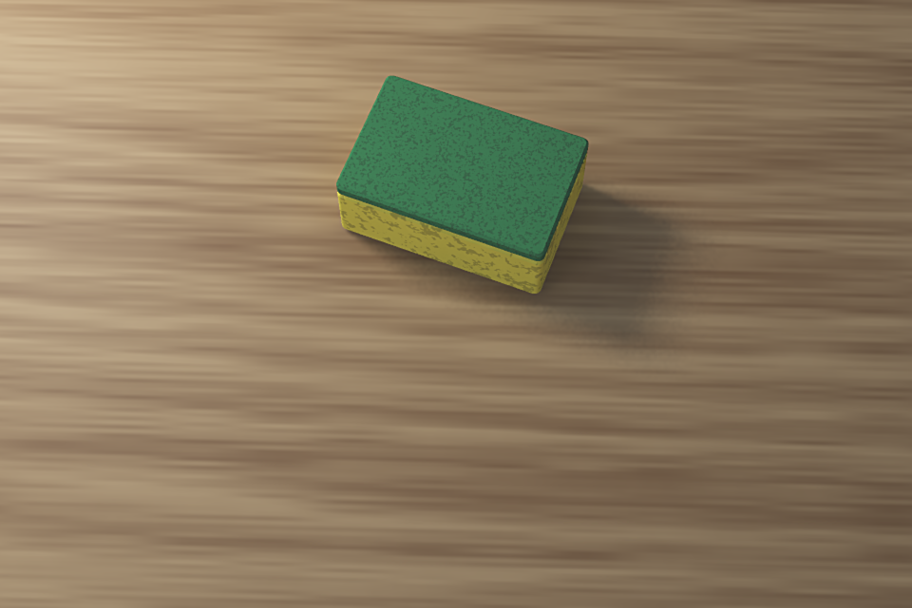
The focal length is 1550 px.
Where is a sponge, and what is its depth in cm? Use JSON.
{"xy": [462, 183], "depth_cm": 61.4}
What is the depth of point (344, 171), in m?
0.617
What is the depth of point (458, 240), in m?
0.615
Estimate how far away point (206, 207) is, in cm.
65.2
